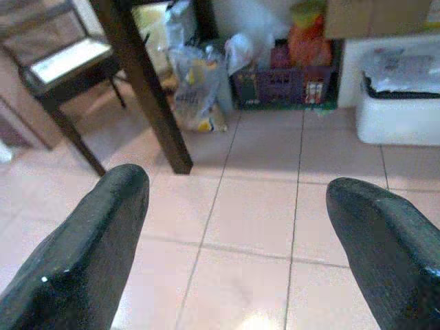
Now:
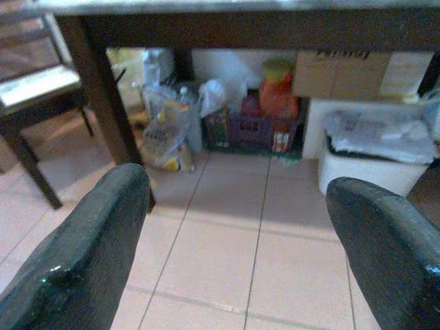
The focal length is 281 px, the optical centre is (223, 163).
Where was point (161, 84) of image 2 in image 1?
[186, 44]
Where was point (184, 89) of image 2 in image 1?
[210, 47]
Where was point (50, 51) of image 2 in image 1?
[75, 26]
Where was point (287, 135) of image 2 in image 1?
[320, 84]
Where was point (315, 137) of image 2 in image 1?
[352, 82]
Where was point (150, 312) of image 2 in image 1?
[200, 262]
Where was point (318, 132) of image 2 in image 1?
[355, 76]
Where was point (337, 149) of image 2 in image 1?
[377, 91]
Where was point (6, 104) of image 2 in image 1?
[45, 81]
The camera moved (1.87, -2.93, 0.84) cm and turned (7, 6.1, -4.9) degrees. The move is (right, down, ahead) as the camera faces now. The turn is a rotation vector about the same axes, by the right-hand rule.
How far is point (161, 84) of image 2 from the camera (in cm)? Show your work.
Match in image 1: (186, 44)
Lens distortion: small
Without the rotation = (186, 44) rotated by (-7, -6.1, 4.9) degrees = (166, 77)
Disparity in y = 77 - 84 = -7 px, too small to triangulate
Depth ≈ 114.1 cm
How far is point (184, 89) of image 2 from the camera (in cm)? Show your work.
Match in image 1: (210, 47)
Lens distortion: small
Without the rotation = (210, 47) rotated by (-7, -6.1, 4.9) degrees = (189, 83)
Disparity in y = 83 - 89 = -6 px, too small to triangulate
Depth ≈ 113.6 cm
